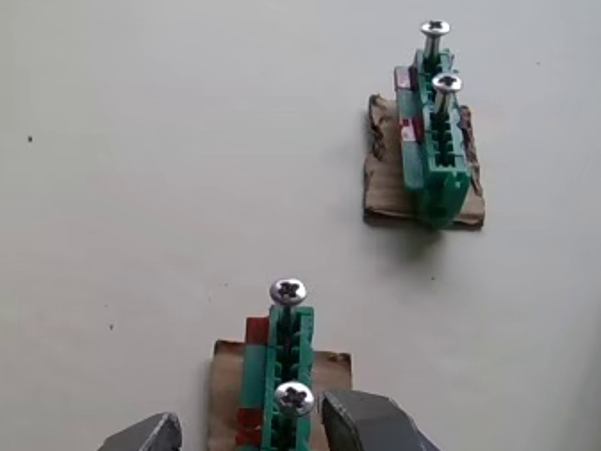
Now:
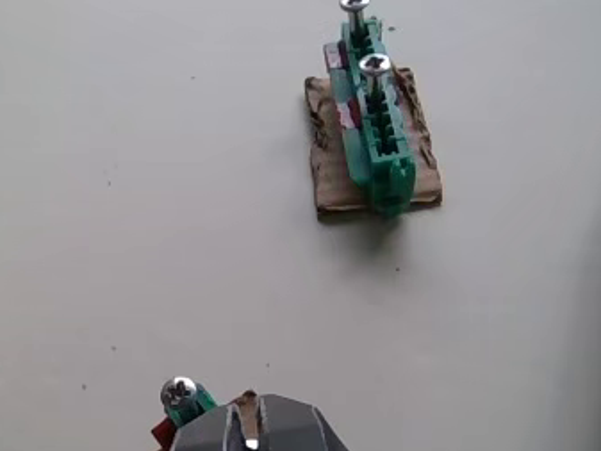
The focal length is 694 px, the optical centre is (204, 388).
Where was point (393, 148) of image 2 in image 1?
[450, 162]
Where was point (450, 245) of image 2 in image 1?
[486, 265]
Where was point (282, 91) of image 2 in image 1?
[345, 105]
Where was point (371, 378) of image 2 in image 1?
[396, 368]
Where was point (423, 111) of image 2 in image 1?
[475, 146]
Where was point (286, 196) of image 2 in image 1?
[336, 195]
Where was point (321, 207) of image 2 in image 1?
[369, 209]
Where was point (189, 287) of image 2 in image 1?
[231, 256]
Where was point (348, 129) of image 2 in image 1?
[408, 141]
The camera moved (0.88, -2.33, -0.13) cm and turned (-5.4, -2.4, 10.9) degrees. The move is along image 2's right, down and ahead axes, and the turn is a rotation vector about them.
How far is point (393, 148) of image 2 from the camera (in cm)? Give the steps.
In image 1: (450, 162)
Lens distortion: small
With the camera's turn undone = (450, 162) rotated by (5.4, 2.4, -10.9) degrees = (437, 35)
Shift in y = 35 − 148 = -113 px
Pixels from centre = 35 − 388 = -353 px
Depth = (focal length × move down − pixels from centre × move ahead) / shift = (694 × (-2.33) − (-353) × (-0.13)) / (-113) = (-1617.02 − 45.89) / (-113) = -1662.91 / (-113) = 14.7 cm
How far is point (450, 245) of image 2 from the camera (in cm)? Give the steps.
In image 1: (486, 265)
Lens distortion: small
With the camera's turn undone = (486, 265) rotated by (5.4, 2.4, -10.9) degrees = (492, 137)
Shift in y = 137 − 245 = -108 px
Pixels from centre = 137 − 388 = -251 px
Depth = (focal length × move down − pixels from centre × move ahead) / shift = (694 × (-2.33) − (-251) × (-0.13)) / (-108) = (-1617.02 − 32.63) / (-108) = -1649.65 / (-108) = 15.3 cm
